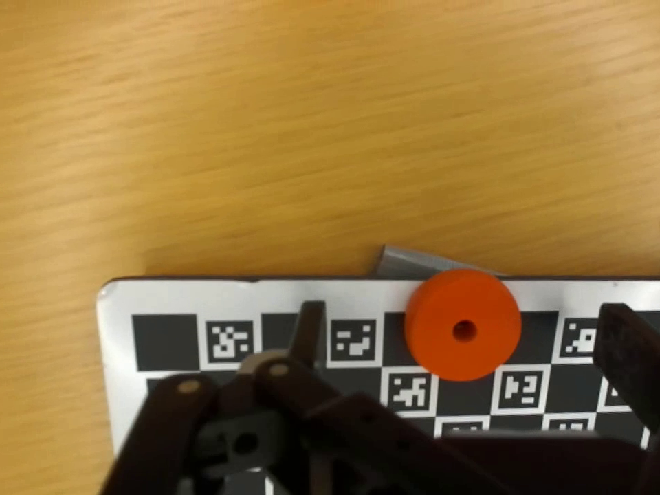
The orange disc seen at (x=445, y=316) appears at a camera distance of 16 cm.
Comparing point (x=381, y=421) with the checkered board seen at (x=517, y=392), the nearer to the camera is point (x=381, y=421).
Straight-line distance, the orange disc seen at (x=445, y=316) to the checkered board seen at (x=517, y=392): 5 cm.
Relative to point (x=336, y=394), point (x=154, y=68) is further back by 7 cm.
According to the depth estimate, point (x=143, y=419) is 10 cm from the camera.
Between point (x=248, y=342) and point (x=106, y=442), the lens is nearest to point (x=248, y=342).
